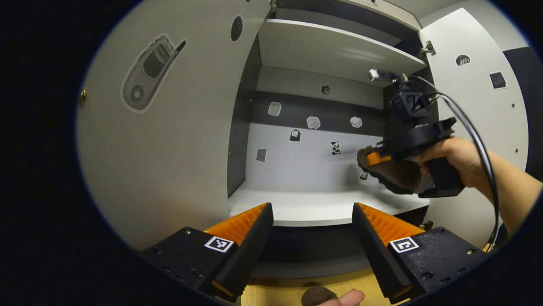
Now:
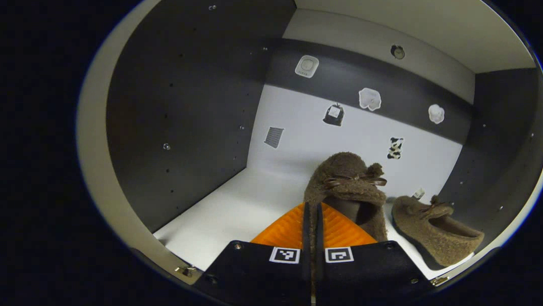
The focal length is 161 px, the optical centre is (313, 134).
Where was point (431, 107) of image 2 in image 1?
[351, 119]
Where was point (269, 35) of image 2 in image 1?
[249, 89]
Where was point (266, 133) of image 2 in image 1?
[256, 153]
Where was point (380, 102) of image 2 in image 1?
[319, 123]
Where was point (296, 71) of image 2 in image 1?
[269, 112]
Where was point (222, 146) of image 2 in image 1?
[237, 160]
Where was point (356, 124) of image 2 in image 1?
[308, 138]
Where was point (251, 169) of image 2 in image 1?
[249, 180]
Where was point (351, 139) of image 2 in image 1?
[308, 147]
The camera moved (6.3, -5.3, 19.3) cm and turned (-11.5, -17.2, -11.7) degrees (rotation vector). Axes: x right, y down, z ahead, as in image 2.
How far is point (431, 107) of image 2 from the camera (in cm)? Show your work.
Match in image 1: (351, 119)
Lens distortion: too large to triangulate
Depth by eye ≈ 25.5 cm
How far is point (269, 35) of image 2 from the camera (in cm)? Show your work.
Match in image 1: (249, 89)
Lens distortion: too large to triangulate
Depth by eye ≈ 21.3 cm
